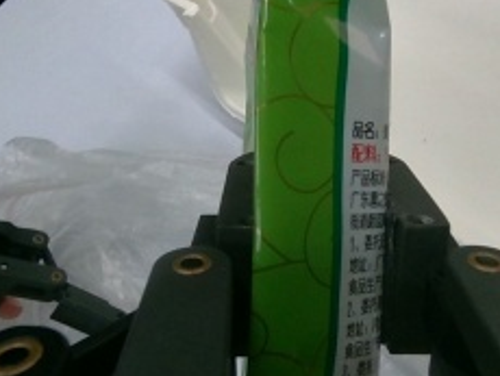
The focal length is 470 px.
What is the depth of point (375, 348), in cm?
8.1
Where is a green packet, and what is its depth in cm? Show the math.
Location: (316, 61)
Opposite edges: (254, 175), (385, 176)
Span in pixels = √((385 - 254)² + (176 - 175)²) = 131 px
Actual span ≈ 2.2 cm
Depth = focal length × actual span / span in pixels = 470 × 2.2 / 131 = 7.9 cm
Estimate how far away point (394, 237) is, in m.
0.080
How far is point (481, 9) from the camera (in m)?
0.275
